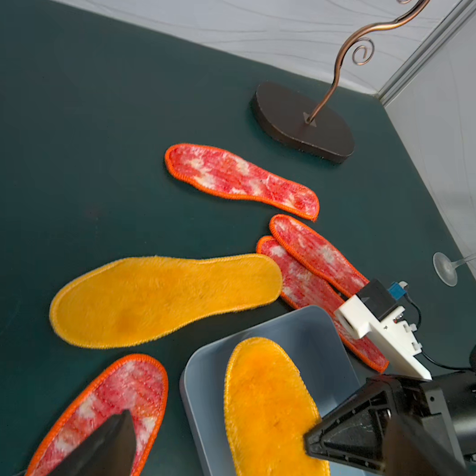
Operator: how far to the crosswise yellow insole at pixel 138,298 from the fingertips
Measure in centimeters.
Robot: 23.0 centimeters
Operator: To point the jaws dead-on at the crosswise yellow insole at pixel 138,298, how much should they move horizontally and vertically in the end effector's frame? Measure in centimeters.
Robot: left: 11.8 centimeters / down: 7.2 centimeters
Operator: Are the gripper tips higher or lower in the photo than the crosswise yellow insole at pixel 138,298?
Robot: lower
